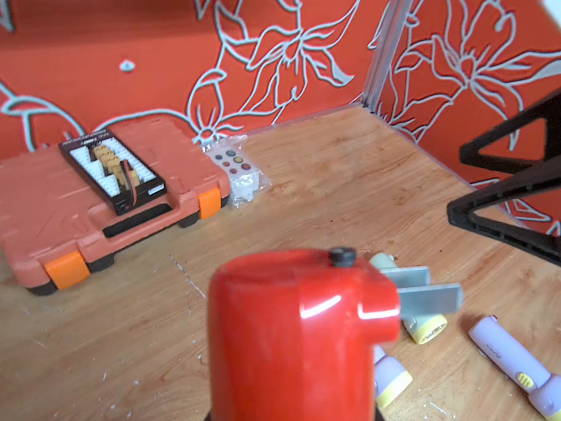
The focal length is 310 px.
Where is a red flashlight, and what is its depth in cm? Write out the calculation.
Location: (293, 366)
Edge pixels: (210, 388), (373, 388)
Size in the image = 373 - 210 = 163 px
Physical size ~ 3.3 cm
Depth = focal length * physical size / size in the image = 310 * 3.3 / 163 = 6.3 cm
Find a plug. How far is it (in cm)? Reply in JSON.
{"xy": [427, 290], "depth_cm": 8.0}
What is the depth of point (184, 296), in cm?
39.0
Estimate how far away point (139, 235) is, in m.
0.390
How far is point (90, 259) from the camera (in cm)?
36.3
